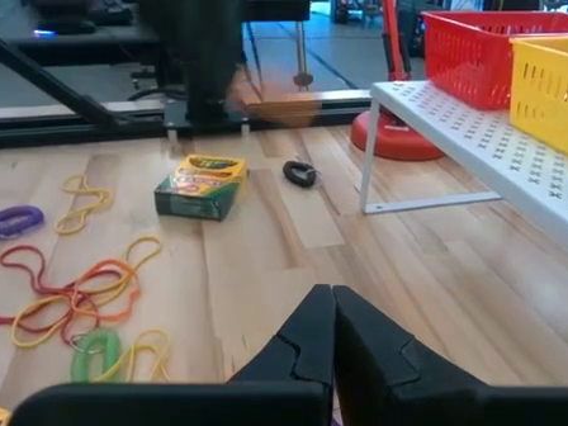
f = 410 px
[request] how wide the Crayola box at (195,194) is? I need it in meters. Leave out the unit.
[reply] 0.08
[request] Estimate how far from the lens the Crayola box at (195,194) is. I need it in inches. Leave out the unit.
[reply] 17
